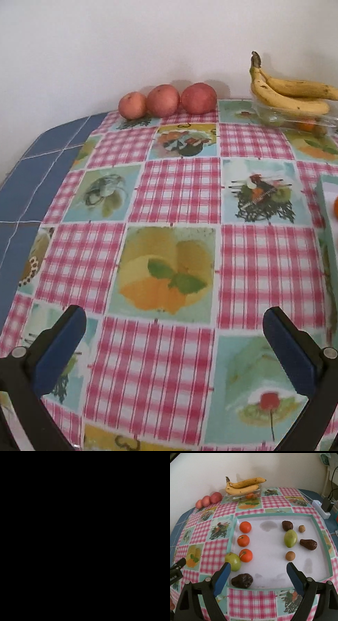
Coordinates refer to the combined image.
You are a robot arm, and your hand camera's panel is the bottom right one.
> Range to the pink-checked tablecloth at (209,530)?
~30.7 centimetres
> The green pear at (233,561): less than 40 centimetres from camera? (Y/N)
Y
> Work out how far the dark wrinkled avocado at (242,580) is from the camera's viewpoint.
~15.4 centimetres
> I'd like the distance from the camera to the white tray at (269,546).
~22.3 centimetres
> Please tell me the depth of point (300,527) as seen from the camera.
~22.1 centimetres
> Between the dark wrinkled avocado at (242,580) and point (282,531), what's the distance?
~18.4 centimetres
